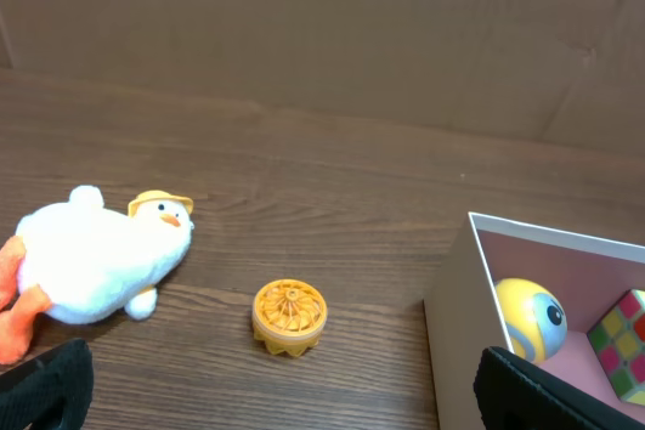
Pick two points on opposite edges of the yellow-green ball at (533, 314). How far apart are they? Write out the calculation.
Physical span ≈ 5.1 cm
Endpoints: (523, 279), (546, 357)
Span in pixels = √((546 - 523)² + (357 - 279)²) = 81 px
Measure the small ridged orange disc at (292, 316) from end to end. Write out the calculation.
Physical span ≈ 4.9 cm
Endpoints: (252, 312), (325, 321)
Span in pixels = √((325 - 252)² + (321 - 312)²) = 74 px
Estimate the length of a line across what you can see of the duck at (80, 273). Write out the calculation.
Physical span ≈ 8.0 cm
Endpoints: (57, 202), (96, 321)
Span in pixels = √((96 - 57)² + (321 - 202)²) = 125 px
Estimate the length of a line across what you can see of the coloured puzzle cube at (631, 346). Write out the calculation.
Physical span ≈ 7.5 cm
Endpoints: (631, 290), (631, 402)
Span in pixels = 402 - 290 = 112 px
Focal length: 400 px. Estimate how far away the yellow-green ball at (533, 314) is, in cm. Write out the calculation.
Depth = focal length · physical span / span in pixels = 400 · 5.1 / 81 = 25.2 cm
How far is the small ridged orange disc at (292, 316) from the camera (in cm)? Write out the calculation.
Depth = focal length · physical span / span in pixels = 400 · 4.9 / 74 = 26.5 cm
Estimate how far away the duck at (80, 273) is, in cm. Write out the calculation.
Depth = focal length · physical span / span in pixels = 400 · 8.0 / 125 = 25.6 cm
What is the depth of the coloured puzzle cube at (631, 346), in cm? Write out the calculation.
Depth = focal length · physical span / span in pixels = 400 · 7.5 / 112 = 26.8 cm
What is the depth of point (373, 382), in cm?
26.2
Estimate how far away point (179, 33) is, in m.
0.537
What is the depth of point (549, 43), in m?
0.518
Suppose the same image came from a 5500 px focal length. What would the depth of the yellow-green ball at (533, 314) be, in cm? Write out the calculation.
Depth = focal length · physical span / span in pixels = 5500 · 5.1 / 81 = 346.3 cm
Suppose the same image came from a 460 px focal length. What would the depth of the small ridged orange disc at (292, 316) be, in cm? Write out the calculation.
Depth = focal length · physical span / span in pixels = 460 · 4.9 / 74 = 30.5 cm
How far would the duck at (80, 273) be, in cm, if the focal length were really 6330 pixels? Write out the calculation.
Depth = focal length · physical span / span in pixels = 6330 · 8.0 / 125 = 405.1 cm
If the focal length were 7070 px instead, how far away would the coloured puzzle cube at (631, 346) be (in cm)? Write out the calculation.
Depth = focal length · physical span / span in pixels = 7070 · 7.5 / 112 = 473.4 cm
